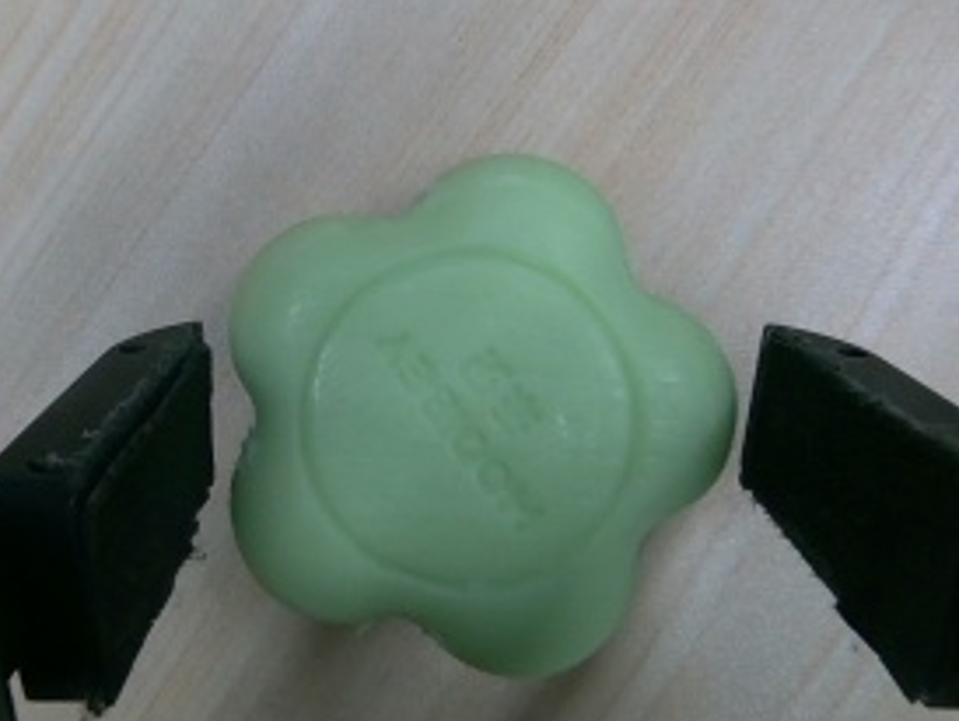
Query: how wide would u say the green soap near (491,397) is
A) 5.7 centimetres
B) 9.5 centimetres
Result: A
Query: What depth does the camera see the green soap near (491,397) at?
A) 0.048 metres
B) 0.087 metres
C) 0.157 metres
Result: B
